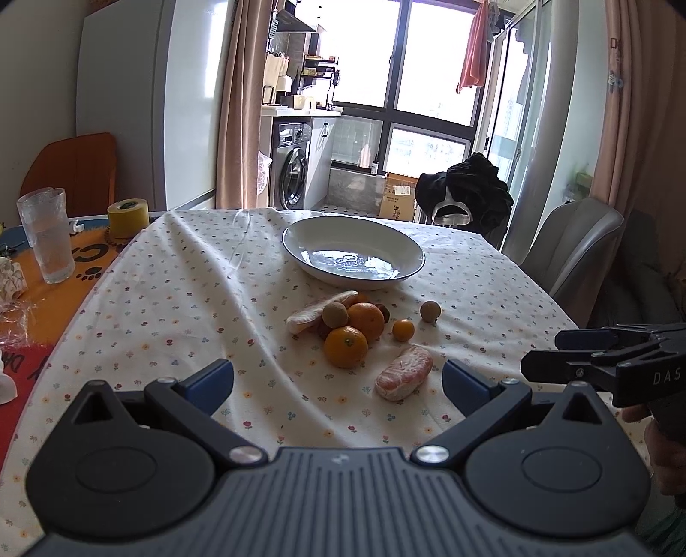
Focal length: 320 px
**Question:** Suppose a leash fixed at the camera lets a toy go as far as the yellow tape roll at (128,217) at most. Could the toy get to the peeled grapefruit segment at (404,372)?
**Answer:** yes

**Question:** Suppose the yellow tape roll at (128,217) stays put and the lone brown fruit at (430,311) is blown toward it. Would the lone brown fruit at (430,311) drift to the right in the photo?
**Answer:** no

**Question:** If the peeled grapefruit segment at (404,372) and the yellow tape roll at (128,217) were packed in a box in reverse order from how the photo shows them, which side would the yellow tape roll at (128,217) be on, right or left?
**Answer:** right

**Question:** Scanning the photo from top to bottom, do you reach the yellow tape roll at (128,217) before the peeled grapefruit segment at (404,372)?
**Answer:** yes

